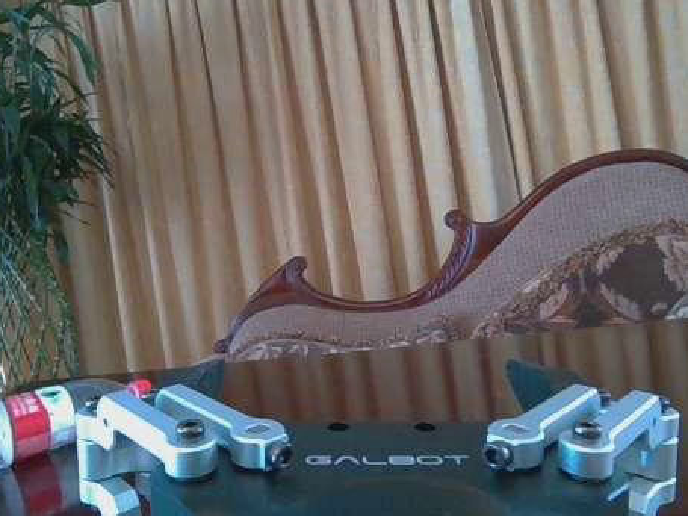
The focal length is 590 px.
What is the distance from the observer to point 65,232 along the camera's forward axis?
112.78 inches

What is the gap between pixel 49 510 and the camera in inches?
17.84

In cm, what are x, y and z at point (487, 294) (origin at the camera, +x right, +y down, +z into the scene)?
(45.2, 11.3, 187.7)

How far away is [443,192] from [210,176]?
1.063 meters

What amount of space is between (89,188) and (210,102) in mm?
740

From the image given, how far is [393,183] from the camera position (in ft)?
8.239

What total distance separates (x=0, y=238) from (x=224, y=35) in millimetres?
1280

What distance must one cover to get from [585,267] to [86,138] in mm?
1811

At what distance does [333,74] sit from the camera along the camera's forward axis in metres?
2.531

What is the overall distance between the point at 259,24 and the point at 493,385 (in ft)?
7.825

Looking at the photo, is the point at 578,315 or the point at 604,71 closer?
the point at 578,315

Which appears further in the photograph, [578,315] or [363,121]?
[363,121]

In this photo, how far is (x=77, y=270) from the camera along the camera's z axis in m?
2.873

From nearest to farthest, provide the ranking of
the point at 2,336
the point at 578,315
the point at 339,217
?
the point at 578,315 → the point at 2,336 → the point at 339,217

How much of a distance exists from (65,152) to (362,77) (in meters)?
1.235

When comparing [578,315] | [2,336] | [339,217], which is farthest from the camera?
[339,217]

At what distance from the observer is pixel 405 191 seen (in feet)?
8.177

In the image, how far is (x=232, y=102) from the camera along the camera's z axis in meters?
2.654

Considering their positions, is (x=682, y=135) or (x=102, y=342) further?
(x=102, y=342)

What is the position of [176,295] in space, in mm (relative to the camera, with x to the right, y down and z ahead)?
(-792, 176, 2798)

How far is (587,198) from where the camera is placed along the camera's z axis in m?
1.818

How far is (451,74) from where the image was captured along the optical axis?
94.96 inches

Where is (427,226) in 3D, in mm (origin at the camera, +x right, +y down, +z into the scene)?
(350, -136, 2500)
